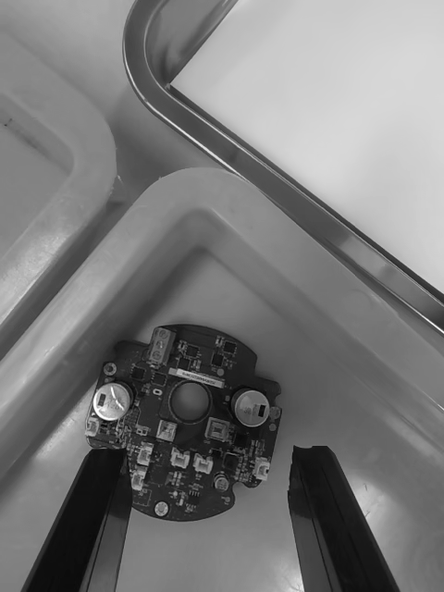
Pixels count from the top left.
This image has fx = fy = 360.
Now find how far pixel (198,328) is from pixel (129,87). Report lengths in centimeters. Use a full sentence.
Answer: Pixel (129,87) and pixel (198,328) are 13.0 cm apart.
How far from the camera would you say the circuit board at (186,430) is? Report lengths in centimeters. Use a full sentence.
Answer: The camera is separated from the circuit board at (186,430) by 17.5 cm.
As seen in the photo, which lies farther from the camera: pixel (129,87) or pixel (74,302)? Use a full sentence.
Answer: Of pixel (129,87) and pixel (74,302), the one with the larger depth is pixel (129,87).
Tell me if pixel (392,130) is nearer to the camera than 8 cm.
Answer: nope
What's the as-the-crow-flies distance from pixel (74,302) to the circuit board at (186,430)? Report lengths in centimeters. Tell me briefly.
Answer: Straight-line distance, pixel (74,302) to the circuit board at (186,430): 9.1 cm.
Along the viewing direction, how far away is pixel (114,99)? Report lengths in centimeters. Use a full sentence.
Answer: The image puts pixel (114,99) at a depth of 18.7 cm.
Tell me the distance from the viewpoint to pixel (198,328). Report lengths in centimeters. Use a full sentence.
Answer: Along the camera's viewing axis, pixel (198,328) is 18.4 cm out.
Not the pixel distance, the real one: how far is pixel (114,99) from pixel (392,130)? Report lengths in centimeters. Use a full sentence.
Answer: From pixel (114,99) to pixel (392,130) it is 14.7 cm.
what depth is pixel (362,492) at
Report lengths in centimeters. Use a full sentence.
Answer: By my estimate, pixel (362,492) is 19.0 cm from the camera.
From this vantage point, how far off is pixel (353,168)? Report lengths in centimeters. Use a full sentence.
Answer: Measured from the camera, pixel (353,168) is 18.9 cm away.
